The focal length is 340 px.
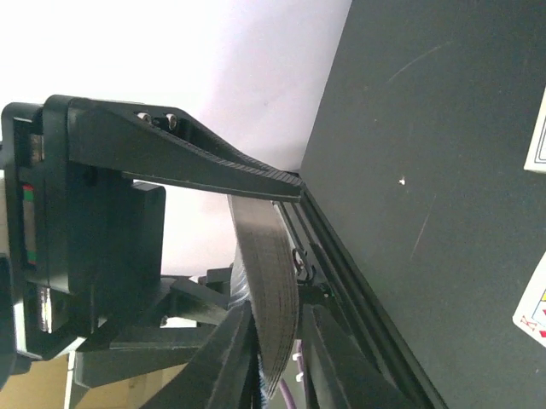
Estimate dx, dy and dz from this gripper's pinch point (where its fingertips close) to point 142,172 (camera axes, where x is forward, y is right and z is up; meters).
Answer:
(0.016, -0.046, 0.044)

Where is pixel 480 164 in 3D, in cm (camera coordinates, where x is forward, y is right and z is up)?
(23.5, 15.0, 3.0)

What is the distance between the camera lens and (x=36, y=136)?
11.5 centimetres

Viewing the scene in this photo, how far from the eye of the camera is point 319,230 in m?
0.463

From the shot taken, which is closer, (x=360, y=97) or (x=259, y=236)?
(x=259, y=236)

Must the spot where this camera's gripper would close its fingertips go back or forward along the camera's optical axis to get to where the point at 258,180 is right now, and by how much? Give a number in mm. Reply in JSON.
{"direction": "forward", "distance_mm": 22}

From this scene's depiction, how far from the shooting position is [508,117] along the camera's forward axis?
219 mm

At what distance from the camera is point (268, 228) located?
3.73 inches

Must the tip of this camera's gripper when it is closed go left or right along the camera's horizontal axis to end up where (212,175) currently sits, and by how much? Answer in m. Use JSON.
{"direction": "left", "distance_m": 0.022}

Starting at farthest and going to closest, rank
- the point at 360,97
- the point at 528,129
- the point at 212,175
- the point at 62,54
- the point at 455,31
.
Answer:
1. the point at 62,54
2. the point at 360,97
3. the point at 455,31
4. the point at 528,129
5. the point at 212,175

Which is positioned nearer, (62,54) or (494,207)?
(494,207)

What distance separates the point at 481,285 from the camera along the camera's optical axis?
8.83 inches

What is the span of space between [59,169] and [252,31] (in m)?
0.482

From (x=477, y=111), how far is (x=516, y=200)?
0.075 metres

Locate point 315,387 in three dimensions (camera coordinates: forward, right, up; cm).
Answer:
(7.0, 1.0, -3.8)

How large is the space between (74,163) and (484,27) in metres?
0.285

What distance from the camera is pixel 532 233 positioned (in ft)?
0.644

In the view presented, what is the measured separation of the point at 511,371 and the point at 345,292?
0.186 m

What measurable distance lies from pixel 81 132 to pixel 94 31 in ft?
1.552

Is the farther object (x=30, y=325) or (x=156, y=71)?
(x=156, y=71)

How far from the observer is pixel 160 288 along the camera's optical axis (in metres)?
0.170

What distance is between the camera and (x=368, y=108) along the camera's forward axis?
0.384 meters

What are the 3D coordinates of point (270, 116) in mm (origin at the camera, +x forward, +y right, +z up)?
(594, 2, 159)

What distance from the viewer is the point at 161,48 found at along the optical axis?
0.506 m

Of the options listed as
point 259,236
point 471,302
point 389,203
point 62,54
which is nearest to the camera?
point 259,236

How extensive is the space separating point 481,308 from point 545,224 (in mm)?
69

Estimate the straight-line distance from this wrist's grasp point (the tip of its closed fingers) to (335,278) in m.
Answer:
0.316
